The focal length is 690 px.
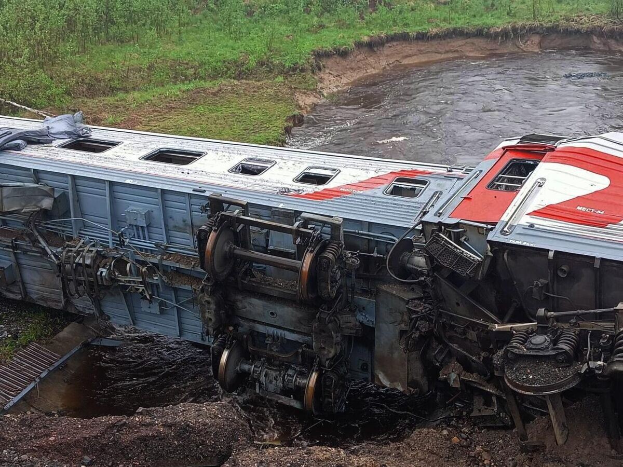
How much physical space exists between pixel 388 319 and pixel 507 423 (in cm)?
188

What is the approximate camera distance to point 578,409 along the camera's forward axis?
7.15 meters

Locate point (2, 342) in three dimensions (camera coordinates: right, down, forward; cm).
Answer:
(-505, 178, 1124)

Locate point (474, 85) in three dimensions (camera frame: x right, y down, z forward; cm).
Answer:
(643, -586, 2712)

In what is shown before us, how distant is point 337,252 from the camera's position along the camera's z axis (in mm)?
8234

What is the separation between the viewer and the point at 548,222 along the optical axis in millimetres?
7266

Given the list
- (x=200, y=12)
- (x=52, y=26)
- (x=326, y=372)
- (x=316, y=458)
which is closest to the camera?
(x=316, y=458)

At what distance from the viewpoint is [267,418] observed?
9812 mm

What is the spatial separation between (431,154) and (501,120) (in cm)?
427

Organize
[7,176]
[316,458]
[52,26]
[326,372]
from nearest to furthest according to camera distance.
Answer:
[316,458] → [326,372] → [7,176] → [52,26]

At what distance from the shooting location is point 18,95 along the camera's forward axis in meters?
20.9

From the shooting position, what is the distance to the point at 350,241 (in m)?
8.94

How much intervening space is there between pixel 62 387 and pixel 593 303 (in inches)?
311

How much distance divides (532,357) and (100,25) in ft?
80.9

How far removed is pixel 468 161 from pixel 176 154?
10.0 metres

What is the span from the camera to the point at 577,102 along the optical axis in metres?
24.0

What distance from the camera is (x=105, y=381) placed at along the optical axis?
1098 cm

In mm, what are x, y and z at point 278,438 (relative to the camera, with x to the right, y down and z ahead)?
(-452, 2816, 9414)

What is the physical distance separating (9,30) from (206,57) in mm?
7131

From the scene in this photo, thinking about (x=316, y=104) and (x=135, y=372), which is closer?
(x=135, y=372)

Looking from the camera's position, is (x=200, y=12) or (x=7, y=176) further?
(x=200, y=12)

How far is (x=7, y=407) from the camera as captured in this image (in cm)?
966

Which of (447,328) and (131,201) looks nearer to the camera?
(447,328)
